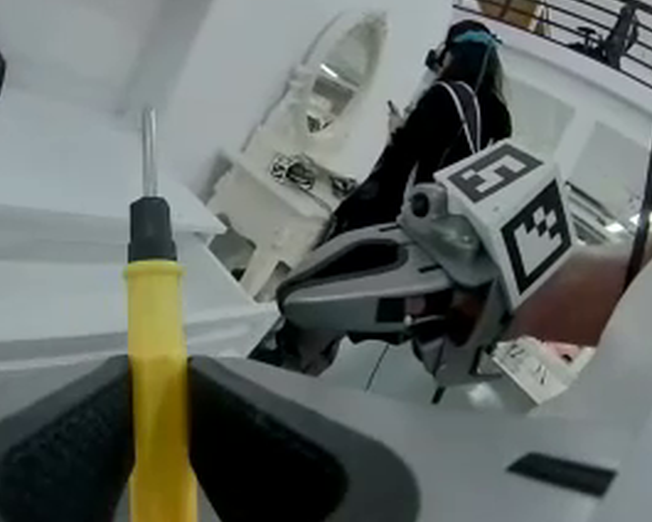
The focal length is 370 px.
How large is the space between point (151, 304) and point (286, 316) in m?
0.139

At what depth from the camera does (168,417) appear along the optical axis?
10.7 centimetres

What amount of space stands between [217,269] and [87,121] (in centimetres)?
52.4

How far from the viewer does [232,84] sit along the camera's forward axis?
4.149 ft

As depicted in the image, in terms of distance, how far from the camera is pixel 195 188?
56.96 inches

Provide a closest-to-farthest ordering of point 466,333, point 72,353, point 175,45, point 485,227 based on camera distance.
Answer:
point 485,227 → point 466,333 → point 72,353 → point 175,45

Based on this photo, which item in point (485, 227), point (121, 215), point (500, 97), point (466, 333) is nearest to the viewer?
point (485, 227)

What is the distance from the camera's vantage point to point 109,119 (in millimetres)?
852

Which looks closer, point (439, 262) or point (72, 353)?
point (439, 262)

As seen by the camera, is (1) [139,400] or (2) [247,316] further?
(2) [247,316]

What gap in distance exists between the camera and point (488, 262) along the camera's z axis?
23.9 centimetres

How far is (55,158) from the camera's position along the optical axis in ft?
1.705

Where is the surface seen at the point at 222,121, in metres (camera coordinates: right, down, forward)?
(-0.374, -0.536, 1.337)

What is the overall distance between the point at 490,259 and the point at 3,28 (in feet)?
3.347

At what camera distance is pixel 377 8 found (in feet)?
5.486

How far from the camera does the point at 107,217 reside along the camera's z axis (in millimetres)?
499

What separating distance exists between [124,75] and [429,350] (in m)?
1.058

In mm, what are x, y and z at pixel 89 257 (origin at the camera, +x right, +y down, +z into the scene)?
(-415, 9, 580)

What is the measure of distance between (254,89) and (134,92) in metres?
0.590

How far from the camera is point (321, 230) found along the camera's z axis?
147.5 cm

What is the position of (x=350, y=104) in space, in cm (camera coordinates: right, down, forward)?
(16.8, -81.1, 194.5)

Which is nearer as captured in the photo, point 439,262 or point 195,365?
point 195,365

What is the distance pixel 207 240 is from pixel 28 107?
0.539 meters
